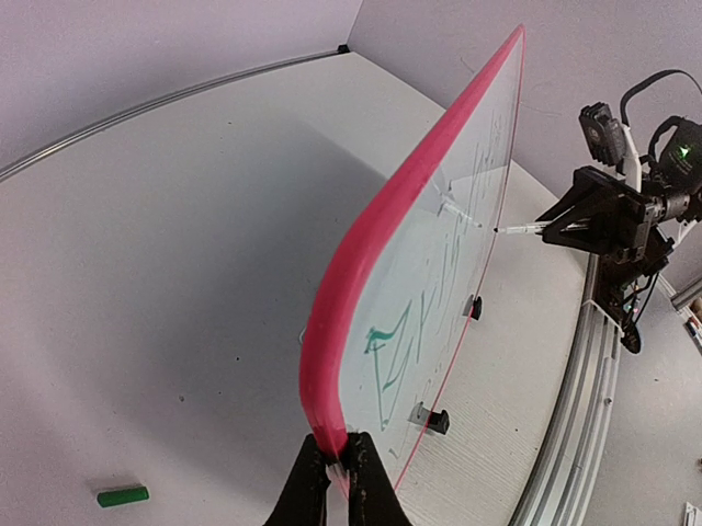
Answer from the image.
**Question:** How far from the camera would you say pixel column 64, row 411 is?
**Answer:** 9.4 in

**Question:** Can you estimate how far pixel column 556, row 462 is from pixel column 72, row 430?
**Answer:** 19.6 in

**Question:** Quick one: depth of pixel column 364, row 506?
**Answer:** 2.4 in

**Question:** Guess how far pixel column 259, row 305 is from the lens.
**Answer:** 14.3 in

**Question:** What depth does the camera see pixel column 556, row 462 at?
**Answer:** 13.4 in

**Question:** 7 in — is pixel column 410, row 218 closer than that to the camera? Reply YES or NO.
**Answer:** YES

